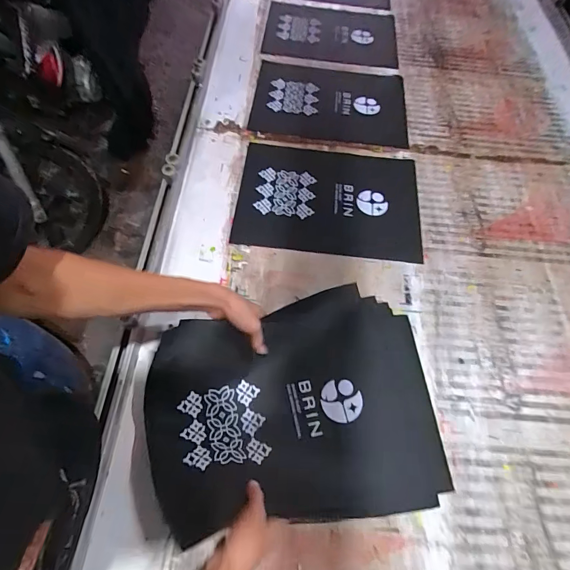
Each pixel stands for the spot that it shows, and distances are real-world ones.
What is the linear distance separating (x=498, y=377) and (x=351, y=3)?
138.4 centimetres

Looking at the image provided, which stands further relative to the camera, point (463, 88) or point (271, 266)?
point (463, 88)

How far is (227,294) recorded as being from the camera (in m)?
0.529

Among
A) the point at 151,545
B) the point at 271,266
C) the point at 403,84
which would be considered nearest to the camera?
the point at 151,545

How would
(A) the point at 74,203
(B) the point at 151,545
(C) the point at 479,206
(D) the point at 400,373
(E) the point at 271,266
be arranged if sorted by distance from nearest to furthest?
(B) the point at 151,545
(D) the point at 400,373
(E) the point at 271,266
(C) the point at 479,206
(A) the point at 74,203

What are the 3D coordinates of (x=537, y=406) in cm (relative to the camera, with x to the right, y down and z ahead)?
(46.5, 22.4, 64.8)

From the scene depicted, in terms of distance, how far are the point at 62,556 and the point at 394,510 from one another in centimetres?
45.1

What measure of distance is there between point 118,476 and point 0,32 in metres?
1.359

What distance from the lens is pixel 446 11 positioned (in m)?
1.393

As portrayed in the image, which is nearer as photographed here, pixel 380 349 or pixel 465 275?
pixel 380 349

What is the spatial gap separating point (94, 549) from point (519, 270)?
0.934 metres

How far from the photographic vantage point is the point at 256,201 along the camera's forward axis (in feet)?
2.692

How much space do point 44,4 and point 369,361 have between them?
1509mm

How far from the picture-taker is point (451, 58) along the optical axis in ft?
3.784

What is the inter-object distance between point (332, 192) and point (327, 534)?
68.7cm

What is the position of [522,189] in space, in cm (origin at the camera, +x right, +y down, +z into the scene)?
(61.2, -24.6, 90.7)

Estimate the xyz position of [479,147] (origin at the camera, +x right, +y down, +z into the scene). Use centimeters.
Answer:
(53.7, -37.9, 97.2)

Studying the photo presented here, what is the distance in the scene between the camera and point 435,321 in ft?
2.354

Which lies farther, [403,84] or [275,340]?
[403,84]

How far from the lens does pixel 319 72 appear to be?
107.1 cm

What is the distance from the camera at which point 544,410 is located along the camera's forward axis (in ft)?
2.116

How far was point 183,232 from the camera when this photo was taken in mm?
763

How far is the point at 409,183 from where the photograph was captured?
2.894 ft
